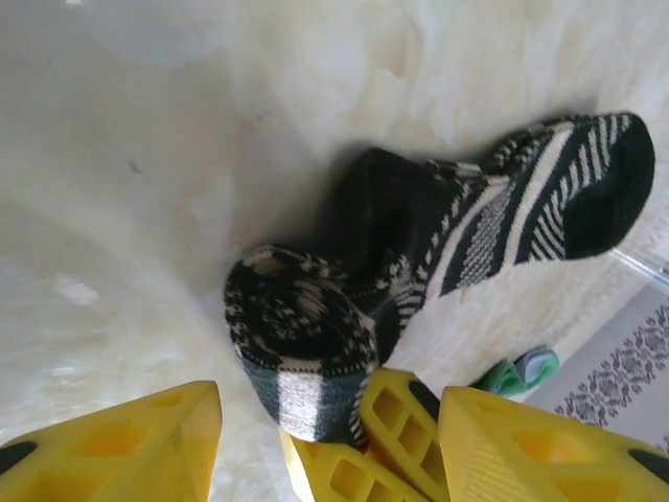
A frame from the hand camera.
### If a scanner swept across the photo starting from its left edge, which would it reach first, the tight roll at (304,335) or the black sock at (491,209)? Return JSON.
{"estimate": "the tight roll"}

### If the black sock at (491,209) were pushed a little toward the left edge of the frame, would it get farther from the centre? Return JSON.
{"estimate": "no"}

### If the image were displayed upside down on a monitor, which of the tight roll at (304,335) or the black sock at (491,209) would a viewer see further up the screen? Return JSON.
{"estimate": "the tight roll"}

